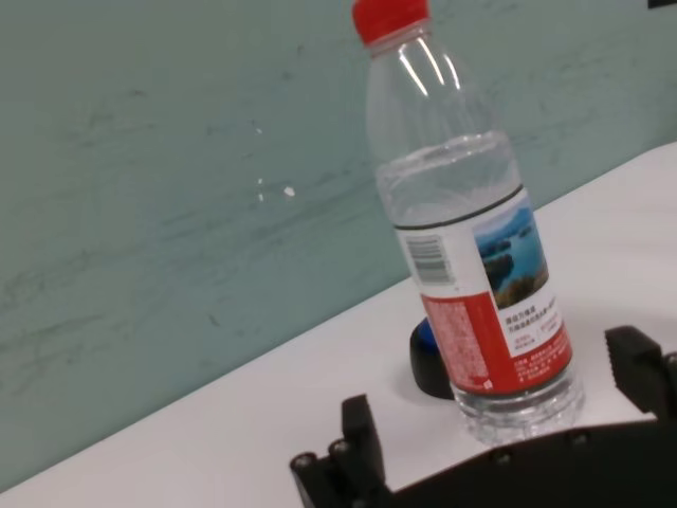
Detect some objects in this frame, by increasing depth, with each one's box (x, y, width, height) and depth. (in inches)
clear plastic water bottle: [353, 0, 230, 444]; 10.9 in
black round object: [410, 319, 44, 81]; 15.5 in

